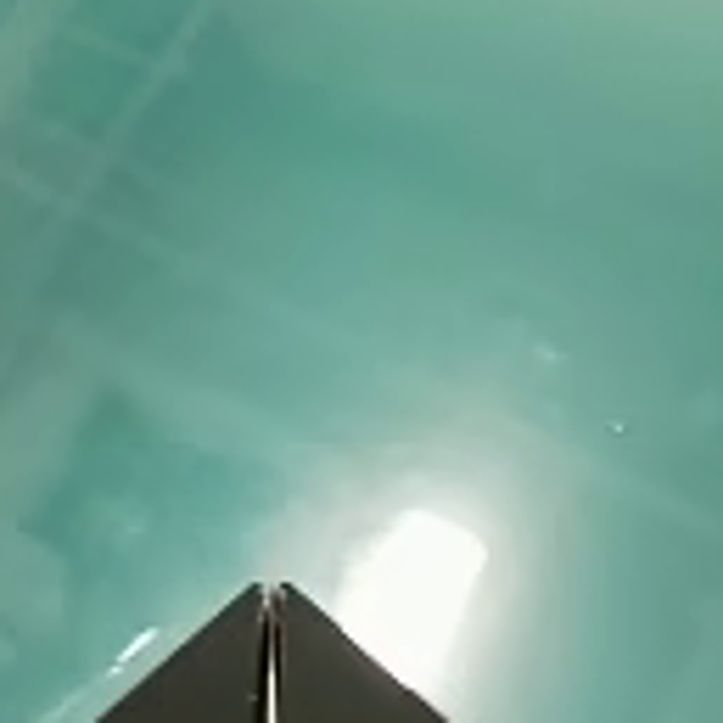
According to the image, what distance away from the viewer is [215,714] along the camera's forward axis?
12.4 centimetres

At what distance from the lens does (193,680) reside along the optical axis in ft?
0.433

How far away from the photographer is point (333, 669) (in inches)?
5.33

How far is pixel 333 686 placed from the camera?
0.431ft
